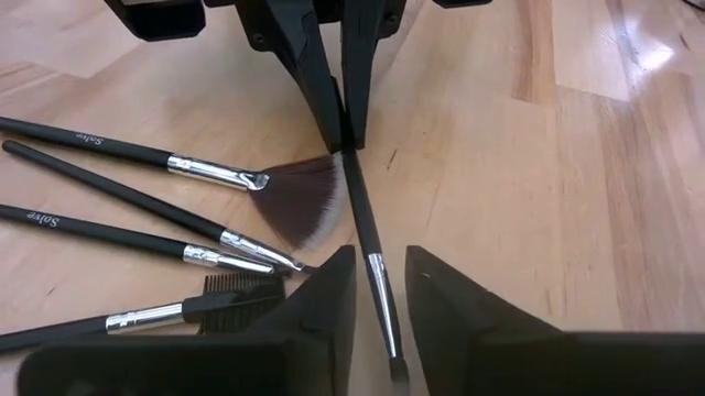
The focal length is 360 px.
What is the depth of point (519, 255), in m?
0.132
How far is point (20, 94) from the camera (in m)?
0.168
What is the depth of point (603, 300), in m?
0.123
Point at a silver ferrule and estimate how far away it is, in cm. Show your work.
Pixel: (231, 176)
Edge pixels: (168, 162), (266, 184)
Apparent size = sqrt((266 - 168)^2 + (184 - 162)^2) = 100 px
Physical size ≈ 4.1 cm
Distance = focal length * physical size / apparent size = 360 * 4.1 / 100 = 14.8 cm
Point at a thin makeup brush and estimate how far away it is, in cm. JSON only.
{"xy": [196, 254], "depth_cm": 11.9}
